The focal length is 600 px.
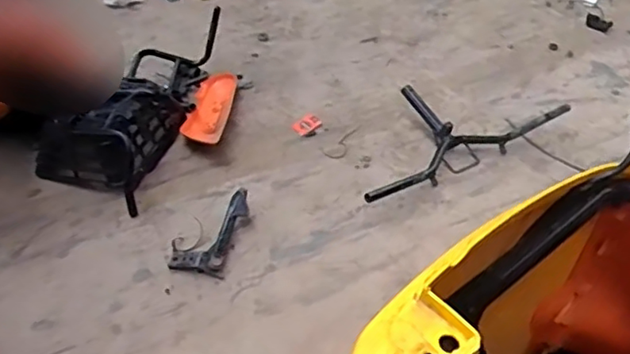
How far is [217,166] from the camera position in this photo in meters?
1.387

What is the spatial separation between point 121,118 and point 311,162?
1.446 ft

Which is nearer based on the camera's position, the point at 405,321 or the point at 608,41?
the point at 405,321

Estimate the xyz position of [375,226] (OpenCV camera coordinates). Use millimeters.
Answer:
(129, 105, 1269)

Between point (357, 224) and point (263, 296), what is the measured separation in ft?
0.852

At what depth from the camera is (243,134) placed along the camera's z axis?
1.514 meters

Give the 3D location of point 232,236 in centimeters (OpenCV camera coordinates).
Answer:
(-16.9, 12.1, 122.0)

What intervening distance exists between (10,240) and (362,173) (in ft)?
2.501

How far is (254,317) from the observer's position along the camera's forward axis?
1102mm

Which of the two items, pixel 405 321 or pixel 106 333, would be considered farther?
pixel 106 333

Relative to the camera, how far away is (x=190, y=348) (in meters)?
1.054

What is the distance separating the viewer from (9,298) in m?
1.120

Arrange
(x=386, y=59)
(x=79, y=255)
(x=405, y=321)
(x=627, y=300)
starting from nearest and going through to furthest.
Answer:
1. (x=405, y=321)
2. (x=627, y=300)
3. (x=79, y=255)
4. (x=386, y=59)

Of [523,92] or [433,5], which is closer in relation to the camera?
[523,92]

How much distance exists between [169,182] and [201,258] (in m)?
0.268

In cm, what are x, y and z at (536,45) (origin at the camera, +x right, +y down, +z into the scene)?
(68.7, -40.7, 185.0)

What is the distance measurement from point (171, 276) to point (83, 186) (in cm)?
34.0

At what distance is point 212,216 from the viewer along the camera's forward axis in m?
1.285

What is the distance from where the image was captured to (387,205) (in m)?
1.303

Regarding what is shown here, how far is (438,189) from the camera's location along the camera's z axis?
4.470 ft

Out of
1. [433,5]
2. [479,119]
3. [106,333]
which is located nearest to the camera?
[106,333]

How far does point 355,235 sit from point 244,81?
642 millimetres

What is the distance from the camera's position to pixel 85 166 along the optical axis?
4.317 feet
